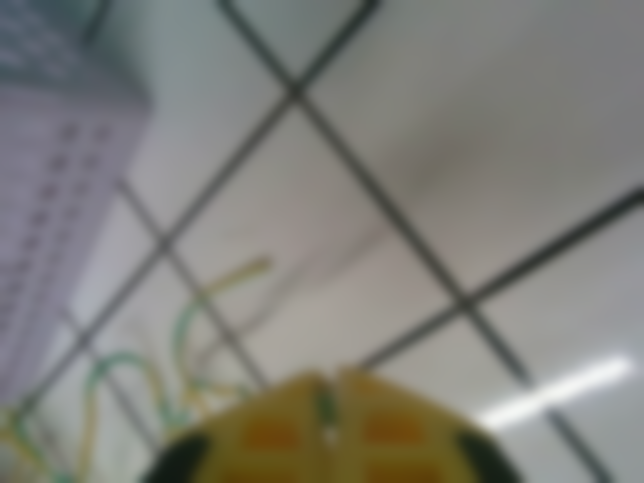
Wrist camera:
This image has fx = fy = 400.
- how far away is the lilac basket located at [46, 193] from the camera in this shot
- The lilac basket located at [46, 193] sits about 6.4 in away.
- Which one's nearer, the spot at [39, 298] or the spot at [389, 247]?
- The spot at [389, 247] is the nearer one.
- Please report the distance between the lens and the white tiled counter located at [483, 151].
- The white tiled counter located at [483, 151] sits about 5.0 in away.
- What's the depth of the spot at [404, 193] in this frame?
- Roughly 5.6 in from the viewpoint.
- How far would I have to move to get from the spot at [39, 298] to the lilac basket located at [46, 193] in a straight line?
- I'd say 3.0 in.
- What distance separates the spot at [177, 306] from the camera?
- Roughly 7.9 in.
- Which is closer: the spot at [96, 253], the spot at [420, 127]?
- The spot at [420, 127] is in front.
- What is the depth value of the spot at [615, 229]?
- The depth is 4.6 in.
